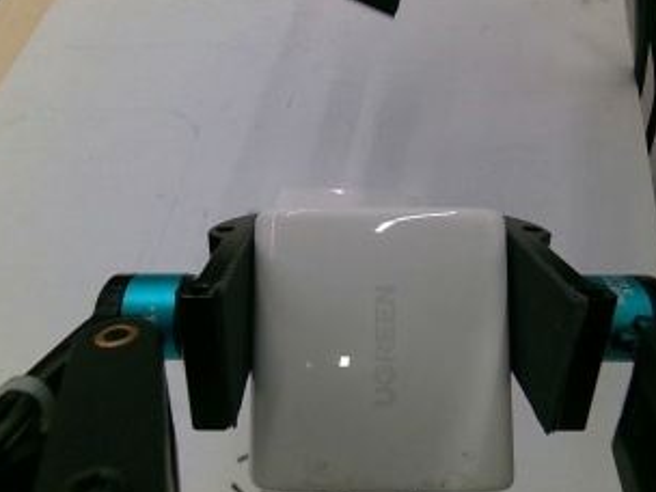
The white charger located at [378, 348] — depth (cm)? That's 9.2 cm.
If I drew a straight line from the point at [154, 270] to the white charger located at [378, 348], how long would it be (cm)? Looks like 23.6 cm.
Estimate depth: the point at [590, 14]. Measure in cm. Approximately 34.6 cm.
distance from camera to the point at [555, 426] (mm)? 81 mm, roughly.
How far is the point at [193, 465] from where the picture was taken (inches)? Its depth is about 9.4 in.
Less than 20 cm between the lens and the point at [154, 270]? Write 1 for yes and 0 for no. 0
